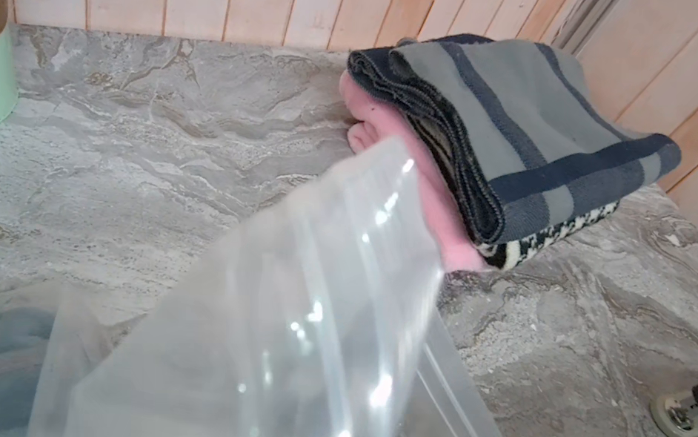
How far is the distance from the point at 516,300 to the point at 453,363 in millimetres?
109

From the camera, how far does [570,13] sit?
791 millimetres

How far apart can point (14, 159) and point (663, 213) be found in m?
0.725

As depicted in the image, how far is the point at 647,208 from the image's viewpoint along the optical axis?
667 mm

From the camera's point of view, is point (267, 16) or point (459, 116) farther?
point (267, 16)

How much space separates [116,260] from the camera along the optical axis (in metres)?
0.326

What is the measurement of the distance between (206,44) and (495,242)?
33.9 cm

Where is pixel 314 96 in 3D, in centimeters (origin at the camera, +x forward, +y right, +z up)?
(53.0, -3.9, 11.8)

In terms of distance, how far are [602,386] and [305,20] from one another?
1.521 ft

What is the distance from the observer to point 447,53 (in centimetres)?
45.5

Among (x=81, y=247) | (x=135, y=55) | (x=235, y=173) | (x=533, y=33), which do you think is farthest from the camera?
(x=533, y=33)

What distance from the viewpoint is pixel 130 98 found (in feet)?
1.398

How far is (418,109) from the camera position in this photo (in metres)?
0.430

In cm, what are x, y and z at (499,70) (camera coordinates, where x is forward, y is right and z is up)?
(49.0, 13.8, 12.7)

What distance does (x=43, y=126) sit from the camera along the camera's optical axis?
1.225 ft

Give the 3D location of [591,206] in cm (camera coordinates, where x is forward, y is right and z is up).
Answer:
(45.4, 20.8, 0.8)

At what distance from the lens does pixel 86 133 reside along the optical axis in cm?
38.4

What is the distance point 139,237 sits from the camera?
34.5 cm

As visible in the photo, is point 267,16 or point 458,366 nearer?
point 458,366

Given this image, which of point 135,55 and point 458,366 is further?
point 135,55

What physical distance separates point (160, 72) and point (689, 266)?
0.621 m

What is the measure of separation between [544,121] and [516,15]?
12.51 inches

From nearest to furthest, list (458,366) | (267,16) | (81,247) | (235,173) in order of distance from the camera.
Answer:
(81,247), (458,366), (235,173), (267,16)
